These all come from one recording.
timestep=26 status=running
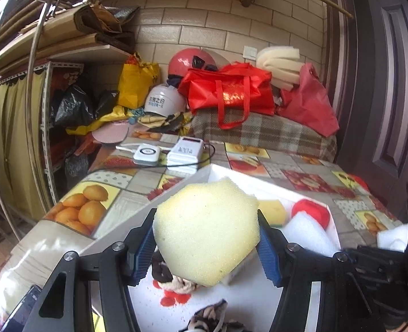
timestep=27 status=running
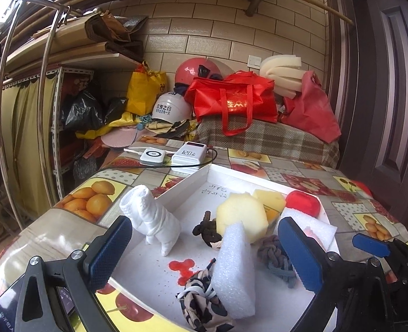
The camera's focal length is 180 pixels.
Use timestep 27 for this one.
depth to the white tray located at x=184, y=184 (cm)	28.9
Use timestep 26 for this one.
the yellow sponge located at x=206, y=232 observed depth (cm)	9.2
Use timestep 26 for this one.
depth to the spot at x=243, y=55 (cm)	88.8
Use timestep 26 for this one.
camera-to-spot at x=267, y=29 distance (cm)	80.7
